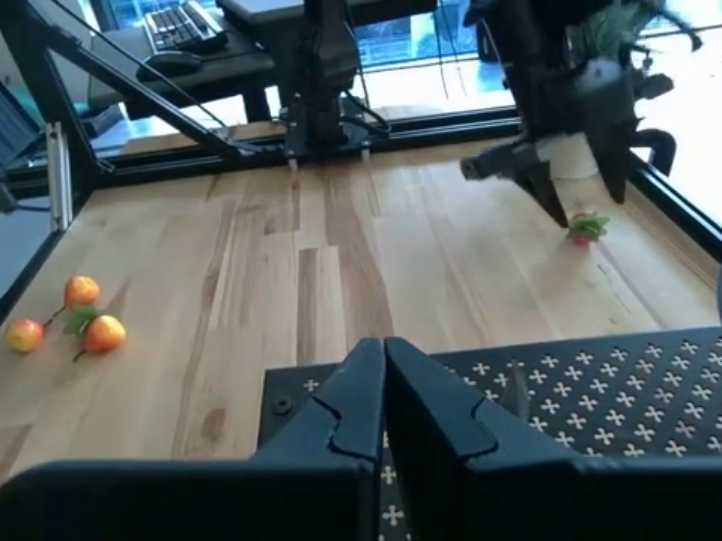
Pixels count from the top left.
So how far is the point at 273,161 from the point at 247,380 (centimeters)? 40.7 centimeters
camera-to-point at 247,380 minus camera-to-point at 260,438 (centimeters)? 19.7 centimeters
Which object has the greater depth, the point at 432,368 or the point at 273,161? The point at 273,161
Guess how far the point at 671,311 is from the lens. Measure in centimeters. 42.9 centimeters
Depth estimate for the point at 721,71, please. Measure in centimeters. 299.9 centimeters
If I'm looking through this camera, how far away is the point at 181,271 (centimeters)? 53.7 centimeters
